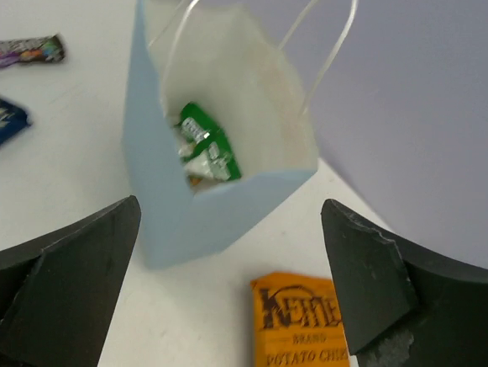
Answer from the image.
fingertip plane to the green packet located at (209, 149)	22.8 cm
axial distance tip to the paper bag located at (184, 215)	5.2 cm
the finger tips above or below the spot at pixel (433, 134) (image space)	below
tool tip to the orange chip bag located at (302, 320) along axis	3.9 cm
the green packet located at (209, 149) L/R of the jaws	left
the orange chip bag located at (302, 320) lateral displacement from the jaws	8.4 cm right
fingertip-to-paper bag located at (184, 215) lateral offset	4.0 cm left
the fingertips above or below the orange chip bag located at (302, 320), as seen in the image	above
